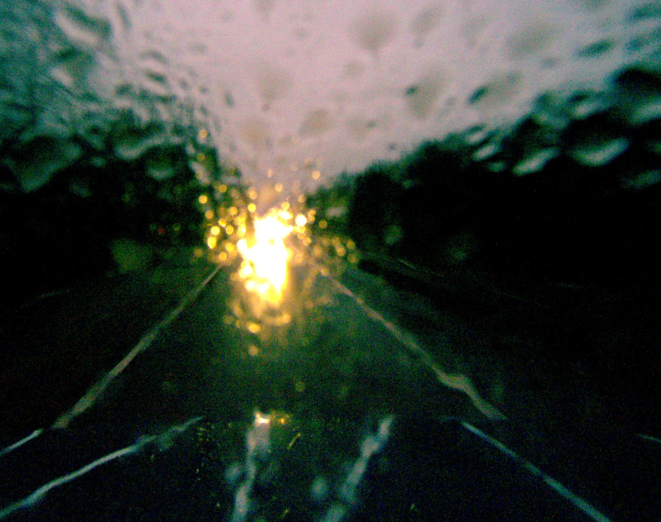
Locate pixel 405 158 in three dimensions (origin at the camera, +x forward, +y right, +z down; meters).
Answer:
(44.49, 8.20, -11.76)

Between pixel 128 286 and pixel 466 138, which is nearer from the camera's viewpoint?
pixel 128 286

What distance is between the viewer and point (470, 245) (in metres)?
19.8

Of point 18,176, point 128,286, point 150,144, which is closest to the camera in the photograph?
point 128,286

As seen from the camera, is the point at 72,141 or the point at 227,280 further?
the point at 72,141

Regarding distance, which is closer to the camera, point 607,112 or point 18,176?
point 18,176

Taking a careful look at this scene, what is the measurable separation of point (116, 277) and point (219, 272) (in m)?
3.95

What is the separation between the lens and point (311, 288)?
9.56 metres

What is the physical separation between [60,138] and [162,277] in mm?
15342

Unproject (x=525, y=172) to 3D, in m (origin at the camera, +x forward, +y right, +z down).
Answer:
(23.56, 10.85, -5.12)

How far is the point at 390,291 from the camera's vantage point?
9.56 m

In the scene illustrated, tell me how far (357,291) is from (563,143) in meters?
20.6

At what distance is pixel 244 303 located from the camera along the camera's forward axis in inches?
302

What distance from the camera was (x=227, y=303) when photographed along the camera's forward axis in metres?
7.90

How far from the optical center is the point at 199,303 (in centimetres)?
788

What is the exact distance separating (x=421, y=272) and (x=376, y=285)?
3.45 meters

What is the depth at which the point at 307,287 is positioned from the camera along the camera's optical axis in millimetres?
9721

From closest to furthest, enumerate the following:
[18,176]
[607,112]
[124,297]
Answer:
[124,297]
[18,176]
[607,112]

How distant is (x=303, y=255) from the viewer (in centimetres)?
1869

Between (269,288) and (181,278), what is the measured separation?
4.30m

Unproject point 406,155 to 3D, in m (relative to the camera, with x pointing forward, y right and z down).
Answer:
(44.10, 8.23, -12.02)

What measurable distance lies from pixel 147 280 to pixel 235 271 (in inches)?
116

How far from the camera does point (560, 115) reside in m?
24.8
